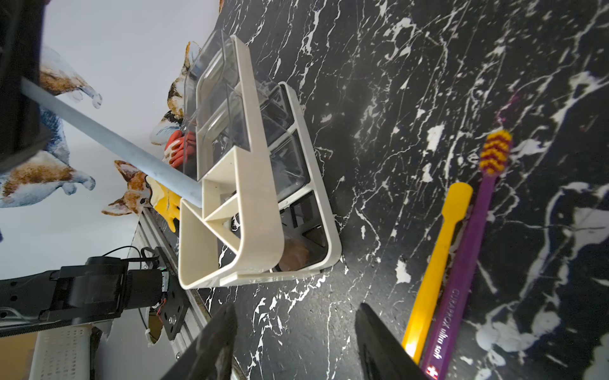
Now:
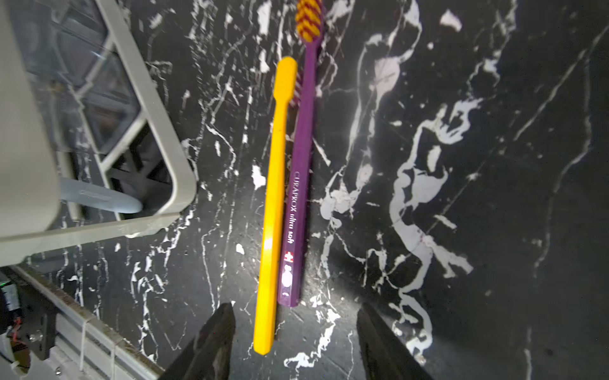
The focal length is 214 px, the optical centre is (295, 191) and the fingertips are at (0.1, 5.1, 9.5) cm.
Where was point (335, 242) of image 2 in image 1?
[493, 379]
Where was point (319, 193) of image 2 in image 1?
[477, 317]
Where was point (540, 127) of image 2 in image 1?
out of view
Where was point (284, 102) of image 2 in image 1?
[454, 222]
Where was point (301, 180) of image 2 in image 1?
[459, 298]
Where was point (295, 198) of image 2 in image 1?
[450, 314]
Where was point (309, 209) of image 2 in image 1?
[460, 329]
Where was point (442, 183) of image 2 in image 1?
out of view
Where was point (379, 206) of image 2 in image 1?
[566, 367]
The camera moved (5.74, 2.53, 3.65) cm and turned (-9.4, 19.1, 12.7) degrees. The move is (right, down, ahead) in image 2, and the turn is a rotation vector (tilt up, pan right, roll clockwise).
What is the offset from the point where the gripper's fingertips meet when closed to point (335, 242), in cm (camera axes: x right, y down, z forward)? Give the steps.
Match in image 1: (493, 379)
Lens distortion: small
With the camera's turn undone = (493, 379) rotated by (9.4, -19.1, -12.7) degrees = (399, 268)
Parallax in x = 399 - 335 = 64 px
Pixels from centre = 399 - 295 = 104 px
Depth = (focal length * move right - pixels from centre * move ahead) / parallax = (214 * 5.74 - 104 * 3.65) / 64 = (1228.36 - 379.6) / 64 = 848.76 / 64 = 13.3 cm
Right of the camera ~ 2.5 cm
Down from the camera ~ 2.9 cm
Offset = (right, down, depth) - fingertips = (2.5, 2.9, 13.3) - (0.1, 5.1, 9.5) = (2.4, -2.2, 3.8) cm
Between the fingers? no
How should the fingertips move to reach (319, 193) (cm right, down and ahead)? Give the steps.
Match in image 1: (477, 317)
Lens distortion: small
With the camera's turn undone = (477, 317) rotated by (9.4, -19.1, -12.7) degrees = (386, 230)
Parallax in x = 386 - 319 = 67 px
Pixels from centre = 386 - 295 = 91 px
Depth = (focal length * move right - pixels from centre * move ahead) / parallax = (214 * 5.74 - 91 * 3.65) / 67 = (1228.36 - 332.15) / 67 = 896.21 / 67 = 13.4 cm
Right of the camera = (x - centre x) * depth / focal length = (319 - 295) * 13.4 / 214 = 1.5 cm
Down from the camera = (y - centre y) * depth / focal length = (193 - 191) * 13.4 / 214 = 0.1 cm
Offset = (right, down, depth) - fingertips = (1.5, 0.1, 13.4) - (0.1, 5.1, 9.5) = (1.4, -5.0, 3.9) cm
Between the fingers? no
